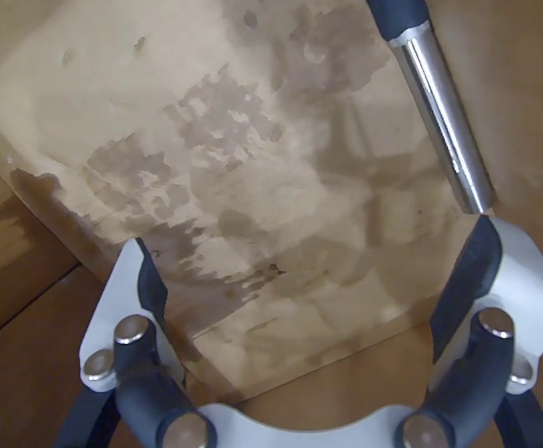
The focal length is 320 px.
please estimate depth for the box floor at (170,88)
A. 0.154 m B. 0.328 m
A. 0.154 m

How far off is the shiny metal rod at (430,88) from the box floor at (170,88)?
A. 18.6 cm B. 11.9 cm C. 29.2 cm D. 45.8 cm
B. 11.9 cm

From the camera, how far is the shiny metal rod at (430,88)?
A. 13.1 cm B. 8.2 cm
A. 13.1 cm

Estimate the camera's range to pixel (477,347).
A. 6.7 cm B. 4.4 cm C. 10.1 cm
A. 6.7 cm

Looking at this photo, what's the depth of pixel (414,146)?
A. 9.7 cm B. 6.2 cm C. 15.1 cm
C. 15.1 cm

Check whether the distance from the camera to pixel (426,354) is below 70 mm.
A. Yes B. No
B. No

